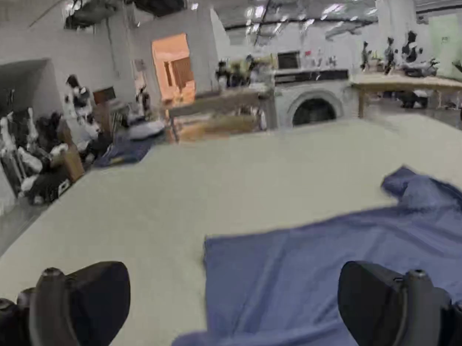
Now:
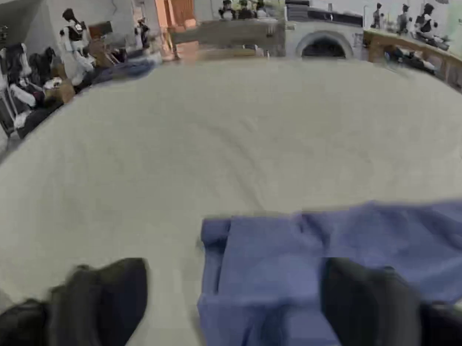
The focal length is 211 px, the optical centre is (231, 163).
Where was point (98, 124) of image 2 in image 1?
[96, 212]
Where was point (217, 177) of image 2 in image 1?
[196, 287]
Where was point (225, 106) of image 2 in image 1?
[212, 198]
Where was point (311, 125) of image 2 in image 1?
[294, 216]
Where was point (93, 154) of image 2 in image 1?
[90, 249]
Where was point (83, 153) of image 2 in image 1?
[81, 246]
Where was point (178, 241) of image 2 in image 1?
out of view
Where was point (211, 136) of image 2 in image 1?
[195, 236]
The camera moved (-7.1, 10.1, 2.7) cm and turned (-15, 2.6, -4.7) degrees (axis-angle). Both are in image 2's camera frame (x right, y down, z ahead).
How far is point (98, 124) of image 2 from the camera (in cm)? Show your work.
In image 1: (96, 212)
Lens distortion: too large to triangulate
Estimated depth ≈ 62.3 cm
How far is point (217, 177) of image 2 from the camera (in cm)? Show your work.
In image 1: (196, 287)
Lens distortion: too large to triangulate
Estimated depth ≈ 35.8 cm
